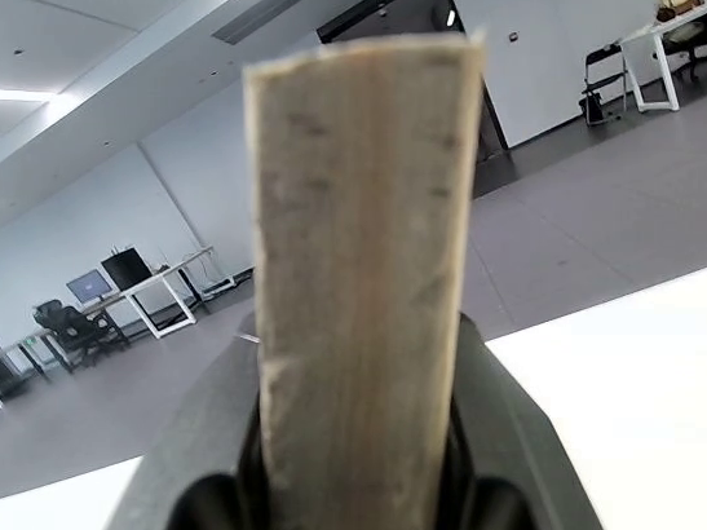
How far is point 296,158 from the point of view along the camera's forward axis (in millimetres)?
50

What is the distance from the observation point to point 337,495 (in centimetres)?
6.0

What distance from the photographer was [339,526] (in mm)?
61

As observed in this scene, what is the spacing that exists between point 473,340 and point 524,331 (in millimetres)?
354

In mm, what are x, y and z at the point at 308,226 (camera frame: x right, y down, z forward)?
(-6, -5, 52)

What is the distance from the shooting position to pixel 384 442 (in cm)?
5.8

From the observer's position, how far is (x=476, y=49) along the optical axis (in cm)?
4.7

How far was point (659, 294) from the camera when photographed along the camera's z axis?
34.4 centimetres

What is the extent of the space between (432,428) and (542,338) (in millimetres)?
354

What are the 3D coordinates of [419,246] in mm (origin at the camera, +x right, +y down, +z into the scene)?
(9, -3, 53)

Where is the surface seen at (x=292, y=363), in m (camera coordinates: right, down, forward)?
(-0.009, 0.014, 0.056)

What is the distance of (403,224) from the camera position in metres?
0.052

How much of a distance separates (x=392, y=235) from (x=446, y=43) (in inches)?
0.94

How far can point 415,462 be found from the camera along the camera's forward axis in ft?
0.194

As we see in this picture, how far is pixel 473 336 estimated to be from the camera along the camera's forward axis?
72 millimetres
